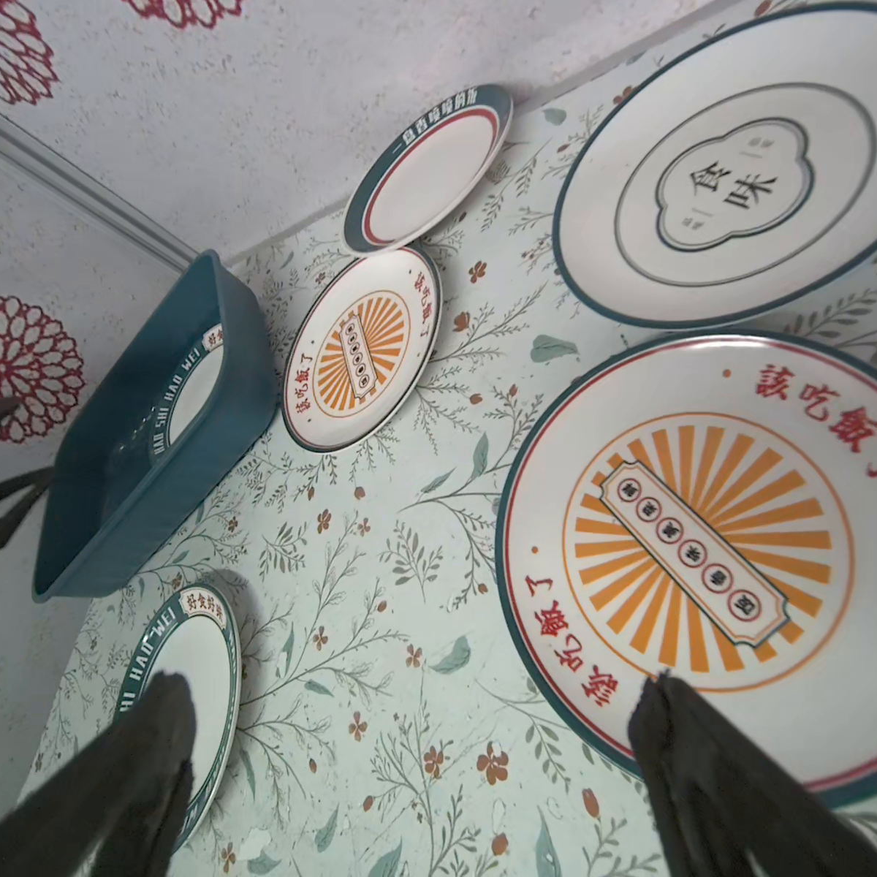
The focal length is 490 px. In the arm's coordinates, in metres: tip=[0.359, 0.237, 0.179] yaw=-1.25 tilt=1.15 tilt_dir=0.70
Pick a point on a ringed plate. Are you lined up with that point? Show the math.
Ringed plate: pixel (363, 345)
Where the gripper would land if lowered vertically: (665, 722)
Offset right in the picture ≈ -0.172 m
Offset up in the picture ≈ 0.266 m
Picture right, in the arm's axes = (cos(yaw), sin(yaw)) = (cos(-1.25), sin(-1.25)) = (0.315, -0.949)
Picture up, in the arm's axes = (-sin(yaw), cos(yaw)) = (0.949, 0.315)
Move = offset right * picture right + offset up * picture up = -0.172 * (0.315, -0.949) + 0.266 * (0.949, 0.315) = (0.198, 0.247) m
New position = tip + move = (0.359, 0.237) + (0.198, 0.247) = (0.557, 0.484) m
Distance to move = sqrt(0.198^2 + 0.247^2) = 0.317 m
Lined up (within 0.02 m)? 0.317 >= 0.02, so no
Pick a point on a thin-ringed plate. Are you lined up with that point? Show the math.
Thin-ringed plate: pixel (782, 147)
Where the gripper would land if lowered vertically: (665, 722)
Offset right in the picture ≈ 0.122 m
Offset up in the picture ≈ 0.237 m
Picture right, in the arm's axes = (cos(yaw), sin(yaw)) = (cos(-1.25), sin(-1.25)) = (0.315, -0.949)
Picture up, in the arm's axes = (-sin(yaw), cos(yaw)) = (0.949, 0.315)
Move = offset right * picture right + offset up * picture up = 0.122 * (0.315, -0.949) + 0.237 * (0.949, 0.315) = (0.263, -0.041) m
New position = tip + move = (0.359, 0.237) + (0.263, -0.041) = (0.622, 0.196) m
Distance to move = sqrt(0.263^2 + (-0.041)^2) = 0.266 m
Lined up (within 0.02 m)? 0.266 >= 0.02, so no
